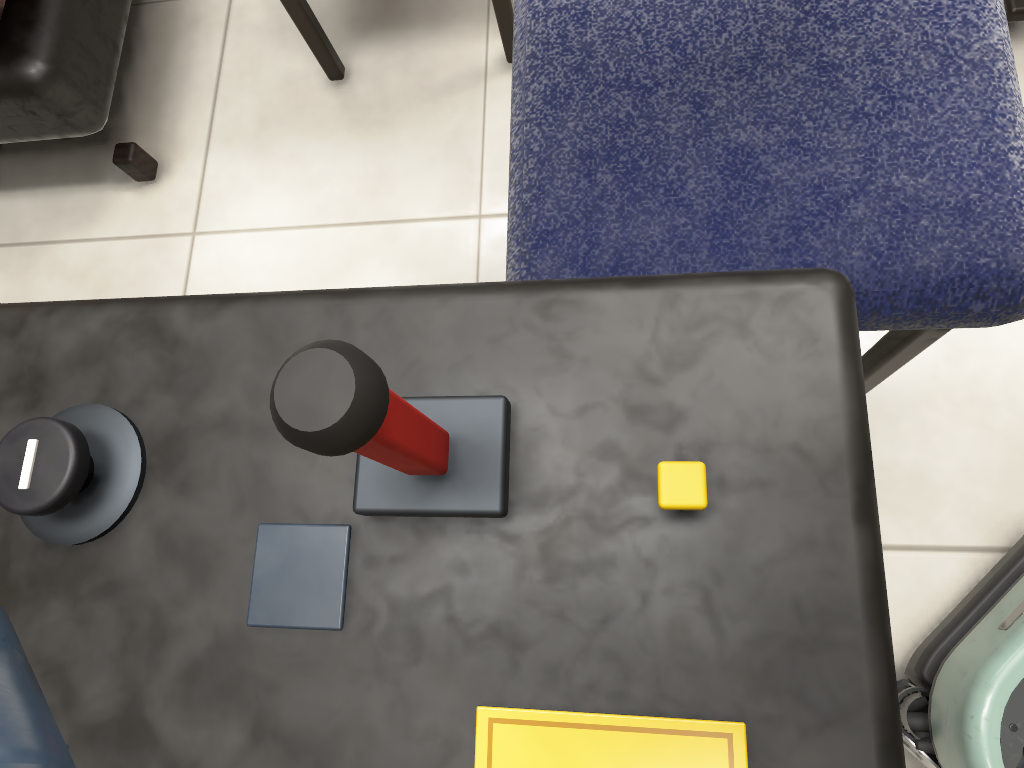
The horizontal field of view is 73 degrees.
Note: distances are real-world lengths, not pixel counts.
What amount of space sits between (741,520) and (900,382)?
88.8 cm

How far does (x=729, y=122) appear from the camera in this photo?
2.202ft

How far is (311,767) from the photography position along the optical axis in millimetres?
382

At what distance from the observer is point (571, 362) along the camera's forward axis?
417 mm

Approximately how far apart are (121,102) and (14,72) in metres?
0.435

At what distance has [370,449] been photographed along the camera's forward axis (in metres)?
0.307

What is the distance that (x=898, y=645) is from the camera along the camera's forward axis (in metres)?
1.015

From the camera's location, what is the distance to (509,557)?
1.291ft

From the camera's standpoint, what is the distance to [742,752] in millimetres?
347

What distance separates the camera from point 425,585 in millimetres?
397

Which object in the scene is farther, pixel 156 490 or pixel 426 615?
pixel 156 490

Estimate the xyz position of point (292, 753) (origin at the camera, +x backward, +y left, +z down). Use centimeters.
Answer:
(-38.6, 12.3, 20.6)

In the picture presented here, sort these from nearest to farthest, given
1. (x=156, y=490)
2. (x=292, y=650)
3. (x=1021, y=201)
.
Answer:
(x=292, y=650)
(x=156, y=490)
(x=1021, y=201)

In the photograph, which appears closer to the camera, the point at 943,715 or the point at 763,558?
the point at 763,558

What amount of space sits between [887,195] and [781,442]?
1.210ft

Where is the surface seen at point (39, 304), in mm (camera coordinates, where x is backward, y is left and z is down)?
(-502, 343, -58)

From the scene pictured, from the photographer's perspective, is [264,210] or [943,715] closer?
[943,715]

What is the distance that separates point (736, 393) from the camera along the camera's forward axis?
0.396m

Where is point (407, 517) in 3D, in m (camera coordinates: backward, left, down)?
(-0.409, 0.062, 0.079)

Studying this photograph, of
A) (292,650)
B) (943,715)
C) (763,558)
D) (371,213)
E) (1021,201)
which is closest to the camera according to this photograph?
(763,558)

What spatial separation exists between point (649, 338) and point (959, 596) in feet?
2.963

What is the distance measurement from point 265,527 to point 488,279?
2.984 feet

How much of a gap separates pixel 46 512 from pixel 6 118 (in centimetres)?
113.3
